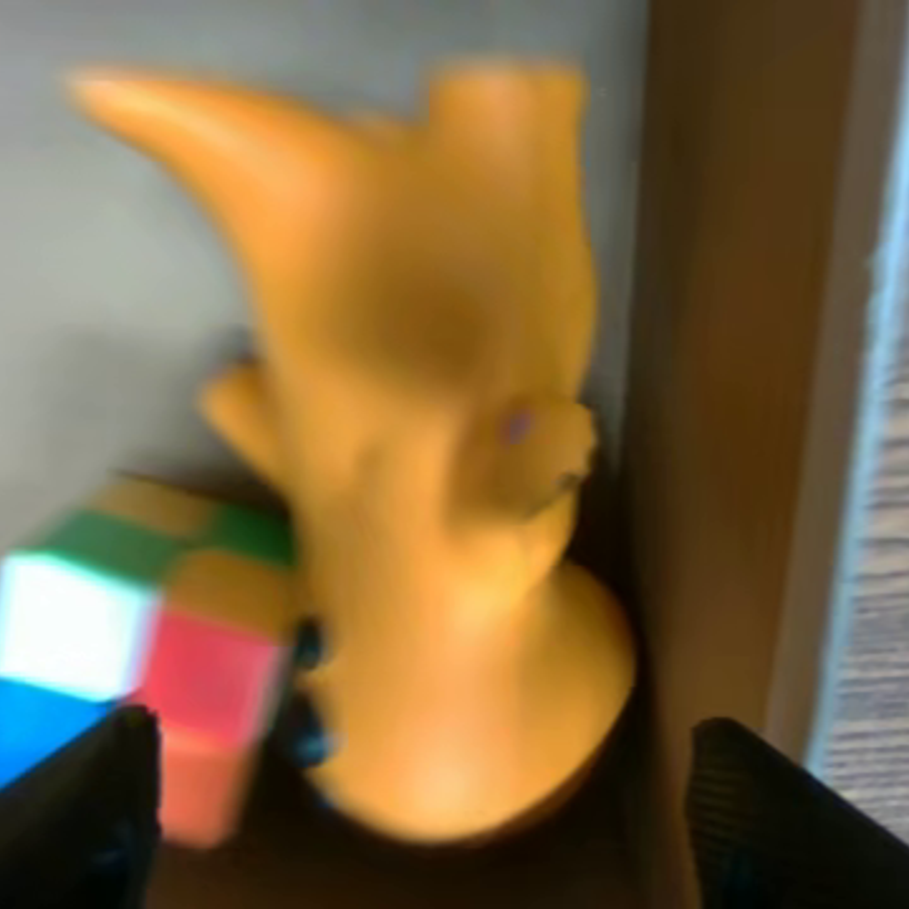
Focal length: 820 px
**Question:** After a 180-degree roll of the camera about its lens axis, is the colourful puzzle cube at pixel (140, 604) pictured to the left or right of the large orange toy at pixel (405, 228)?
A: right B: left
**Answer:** A

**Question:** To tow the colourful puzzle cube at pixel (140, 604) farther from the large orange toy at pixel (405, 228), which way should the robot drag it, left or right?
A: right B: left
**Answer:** B

